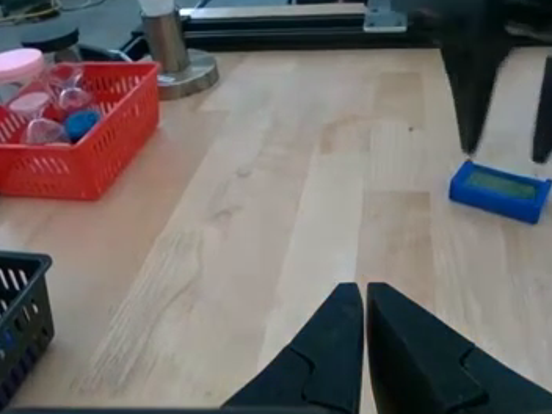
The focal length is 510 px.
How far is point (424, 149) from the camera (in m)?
0.416
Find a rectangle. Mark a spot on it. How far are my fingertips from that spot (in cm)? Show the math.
Where the fingertips would meet: pixel (358, 300), depth ≈ 11.0 cm
Rectangle: pixel (501, 188), depth ≈ 35.6 cm
Ahead = object depth - fingertip depth = 35.6 - 11.0 = 24.6 cm
Right of the fingertips ≈ 12.3 cm
Down from the fingertips ≈ -3.5 cm
Total distance = sqrt(ahead^2 + right^2 + down^2) = sqrt(24.6^2 + 12.3^2 + (-3.5)^2) = 27.7 cm
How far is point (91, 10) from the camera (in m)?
3.377
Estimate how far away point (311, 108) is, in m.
0.488
